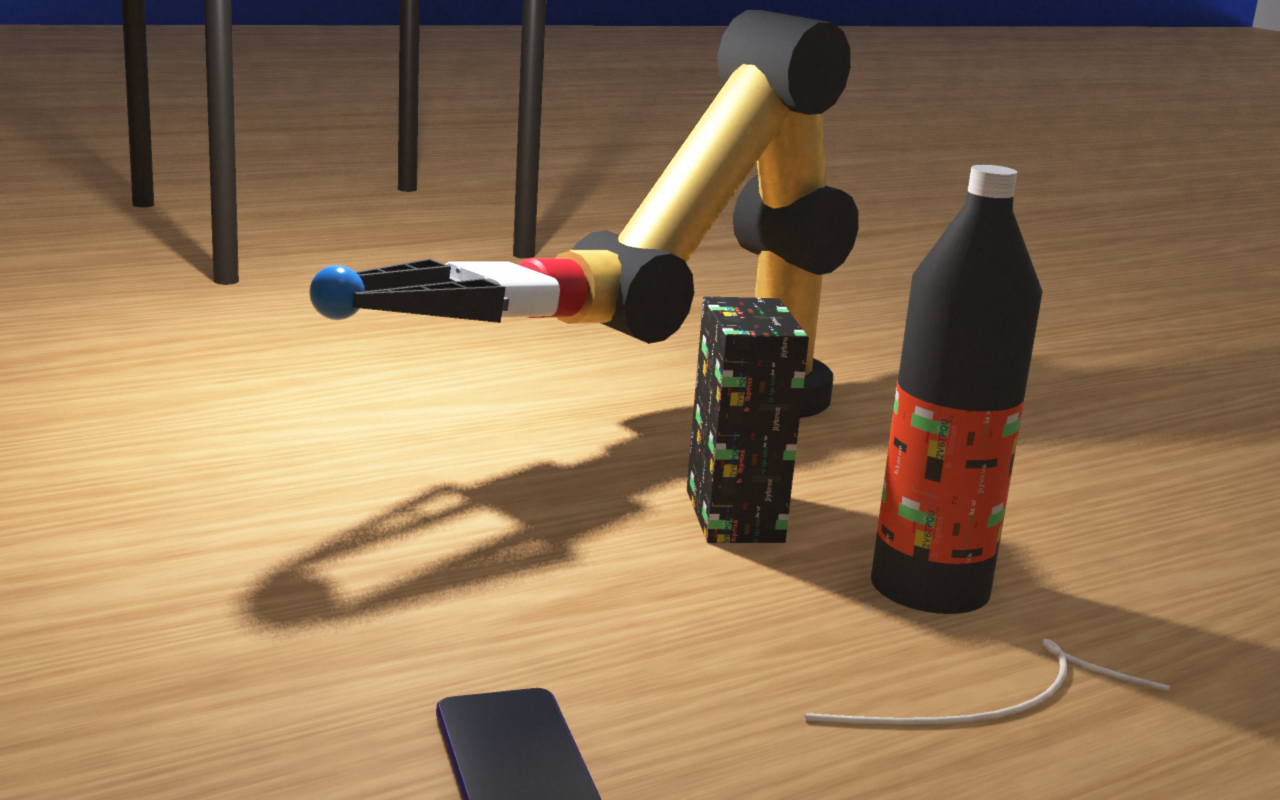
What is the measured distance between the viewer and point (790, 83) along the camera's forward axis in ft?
4.121

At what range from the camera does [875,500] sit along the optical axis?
48.50 inches

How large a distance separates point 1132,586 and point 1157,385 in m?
0.509

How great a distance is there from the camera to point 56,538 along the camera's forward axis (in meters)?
1.068

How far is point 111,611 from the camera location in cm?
97.6

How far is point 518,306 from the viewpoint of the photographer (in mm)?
1155

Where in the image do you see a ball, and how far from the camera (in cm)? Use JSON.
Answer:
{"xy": [335, 292], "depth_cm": 105.5}

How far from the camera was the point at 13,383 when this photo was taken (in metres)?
1.346

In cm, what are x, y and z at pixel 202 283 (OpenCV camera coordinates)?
(-49.5, -13.2, 167.3)

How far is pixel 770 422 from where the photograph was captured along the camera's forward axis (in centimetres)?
110.4

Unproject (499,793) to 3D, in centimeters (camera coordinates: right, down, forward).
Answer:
(-7.7, 21.5, 80.6)

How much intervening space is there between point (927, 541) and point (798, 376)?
0.155m

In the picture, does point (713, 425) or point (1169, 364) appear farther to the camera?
point (1169, 364)

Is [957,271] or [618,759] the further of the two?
[957,271]

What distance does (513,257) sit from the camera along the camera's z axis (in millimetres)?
1867

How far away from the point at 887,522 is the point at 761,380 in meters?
0.138

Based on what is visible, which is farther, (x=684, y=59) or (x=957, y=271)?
(x=684, y=59)

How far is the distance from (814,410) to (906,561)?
1.210ft
